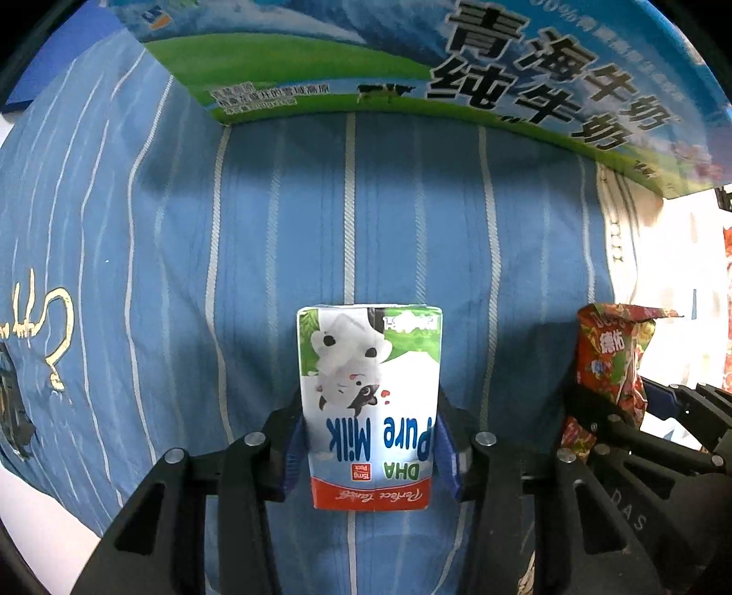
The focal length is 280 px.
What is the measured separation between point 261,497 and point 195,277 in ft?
0.314

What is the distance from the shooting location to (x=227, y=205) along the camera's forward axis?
0.356 ft

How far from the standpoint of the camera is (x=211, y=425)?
0.118 meters

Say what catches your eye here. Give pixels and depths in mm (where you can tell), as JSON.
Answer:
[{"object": "blue striped sheet", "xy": [229, 256], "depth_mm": 110}, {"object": "snack packet", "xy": [613, 362]}, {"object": "milk carton box", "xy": [458, 69]}]

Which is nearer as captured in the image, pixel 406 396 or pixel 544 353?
pixel 406 396

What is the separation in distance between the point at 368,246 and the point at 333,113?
0.069 metres

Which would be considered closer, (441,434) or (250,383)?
(441,434)

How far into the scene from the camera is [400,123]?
0.108 m

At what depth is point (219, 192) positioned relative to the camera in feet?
0.355

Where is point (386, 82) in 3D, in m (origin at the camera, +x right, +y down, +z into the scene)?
(0.008, -0.088, 0.082)

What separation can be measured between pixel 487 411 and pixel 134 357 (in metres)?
0.189

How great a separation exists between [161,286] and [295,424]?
0.304 ft

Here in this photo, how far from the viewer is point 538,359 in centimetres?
12.1

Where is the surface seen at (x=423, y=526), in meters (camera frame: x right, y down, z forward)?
(0.032, 0.122, 0.123)

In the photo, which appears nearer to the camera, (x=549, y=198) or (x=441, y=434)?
(x=441, y=434)

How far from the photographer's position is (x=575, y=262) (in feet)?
0.387

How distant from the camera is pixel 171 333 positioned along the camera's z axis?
111 mm

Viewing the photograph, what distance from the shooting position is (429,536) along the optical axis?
123 mm
